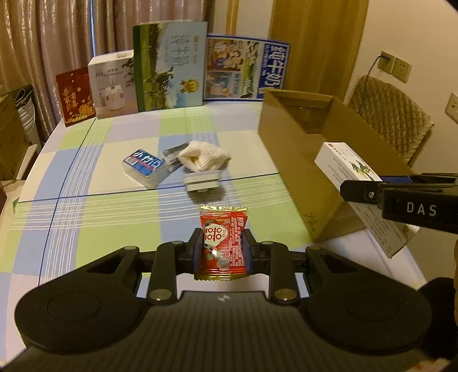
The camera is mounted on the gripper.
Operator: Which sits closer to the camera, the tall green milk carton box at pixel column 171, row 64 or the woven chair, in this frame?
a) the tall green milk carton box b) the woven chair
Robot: a
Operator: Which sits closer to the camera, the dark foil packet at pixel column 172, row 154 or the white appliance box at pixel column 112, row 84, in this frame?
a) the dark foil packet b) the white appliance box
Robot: a
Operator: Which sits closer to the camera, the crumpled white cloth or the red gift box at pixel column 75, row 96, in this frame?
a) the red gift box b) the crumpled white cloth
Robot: b
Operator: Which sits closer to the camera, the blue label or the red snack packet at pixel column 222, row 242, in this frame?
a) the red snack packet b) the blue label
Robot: a
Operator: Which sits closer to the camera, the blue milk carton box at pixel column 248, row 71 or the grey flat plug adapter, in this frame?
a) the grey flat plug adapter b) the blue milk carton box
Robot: a
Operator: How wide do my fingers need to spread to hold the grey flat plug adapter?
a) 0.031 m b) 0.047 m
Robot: a
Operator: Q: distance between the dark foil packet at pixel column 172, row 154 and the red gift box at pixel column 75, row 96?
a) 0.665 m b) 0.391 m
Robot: b
